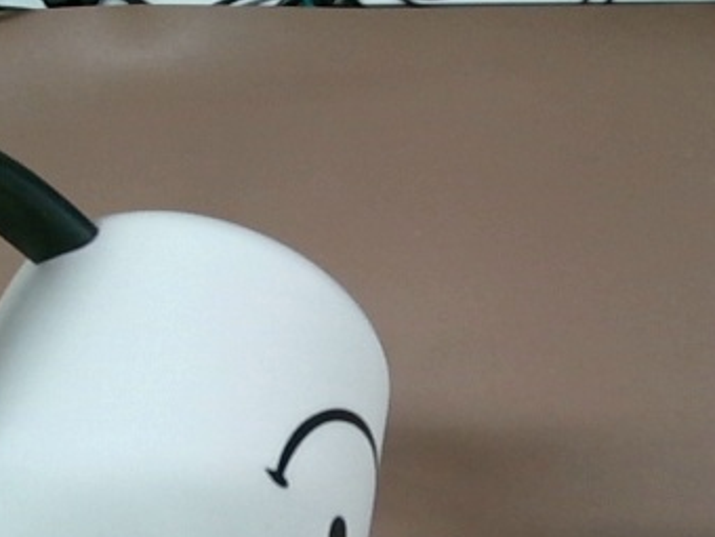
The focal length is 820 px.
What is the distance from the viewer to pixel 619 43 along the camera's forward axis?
20.15 inches

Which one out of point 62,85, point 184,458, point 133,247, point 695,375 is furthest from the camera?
point 62,85

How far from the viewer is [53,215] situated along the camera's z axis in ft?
0.481

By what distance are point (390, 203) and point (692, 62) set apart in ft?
0.668

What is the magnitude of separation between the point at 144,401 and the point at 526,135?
0.409 meters

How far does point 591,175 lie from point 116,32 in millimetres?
315

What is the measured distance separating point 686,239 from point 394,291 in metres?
0.172

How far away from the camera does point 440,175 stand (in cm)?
49.7

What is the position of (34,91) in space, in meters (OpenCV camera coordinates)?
(-0.206, -0.111, 0.542)

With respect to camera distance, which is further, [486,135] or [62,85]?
[62,85]

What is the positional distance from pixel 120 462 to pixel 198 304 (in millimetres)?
33

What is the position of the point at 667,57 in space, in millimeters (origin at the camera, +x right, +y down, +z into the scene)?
(189, -127, 506)

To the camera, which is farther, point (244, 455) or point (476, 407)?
point (476, 407)

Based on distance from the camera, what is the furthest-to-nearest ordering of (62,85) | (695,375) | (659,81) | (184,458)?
(62,85) → (659,81) → (695,375) → (184,458)

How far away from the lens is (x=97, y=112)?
53.3cm

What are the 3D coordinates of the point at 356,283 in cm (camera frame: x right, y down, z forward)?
(0.0, 1.0, 48.2)

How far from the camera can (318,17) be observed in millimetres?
537

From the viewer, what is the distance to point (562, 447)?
441mm

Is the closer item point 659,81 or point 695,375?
point 695,375

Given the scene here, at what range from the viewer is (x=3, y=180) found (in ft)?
0.454

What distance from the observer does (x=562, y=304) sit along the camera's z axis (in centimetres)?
46.6

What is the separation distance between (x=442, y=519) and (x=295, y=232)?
18.9 centimetres

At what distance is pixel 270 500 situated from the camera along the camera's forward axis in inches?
4.99
